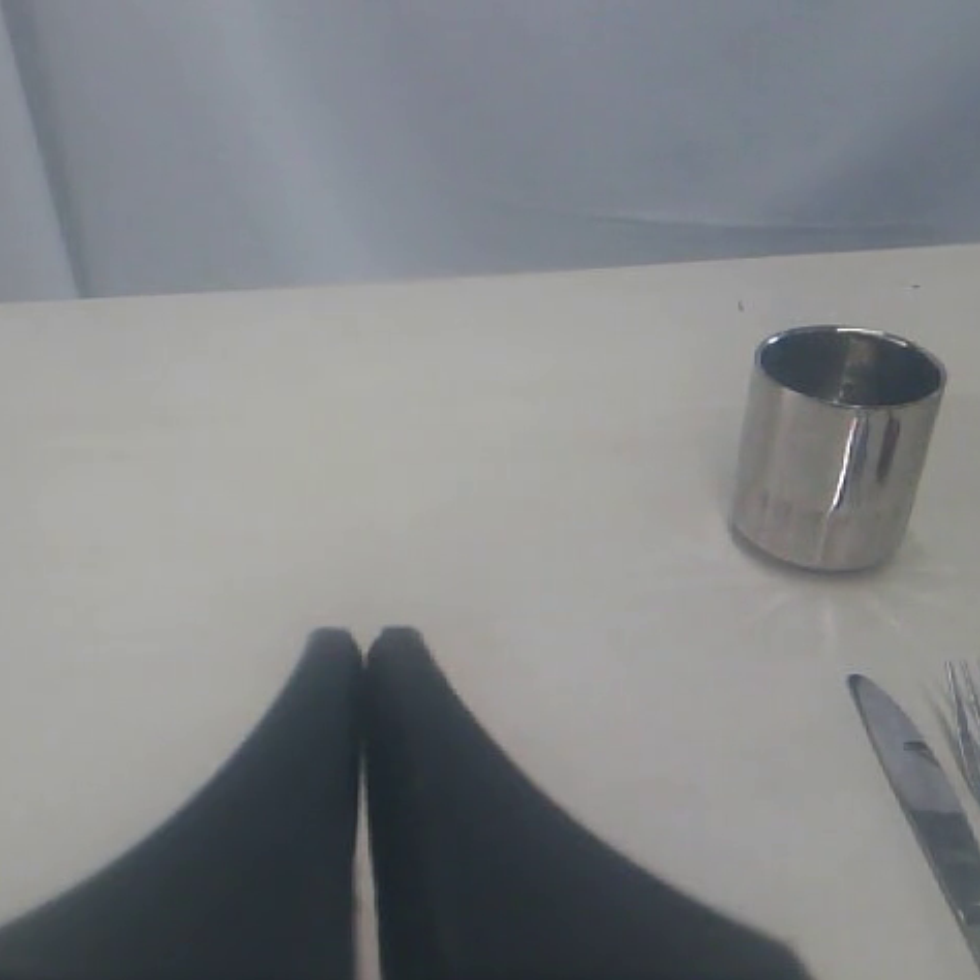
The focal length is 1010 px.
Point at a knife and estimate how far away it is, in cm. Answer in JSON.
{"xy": [933, 807], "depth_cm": 31.3}
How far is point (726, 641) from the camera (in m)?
0.38
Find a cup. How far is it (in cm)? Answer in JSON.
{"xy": [794, 480], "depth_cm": 39.3}
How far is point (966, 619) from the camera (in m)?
0.38
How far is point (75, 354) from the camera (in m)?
0.63
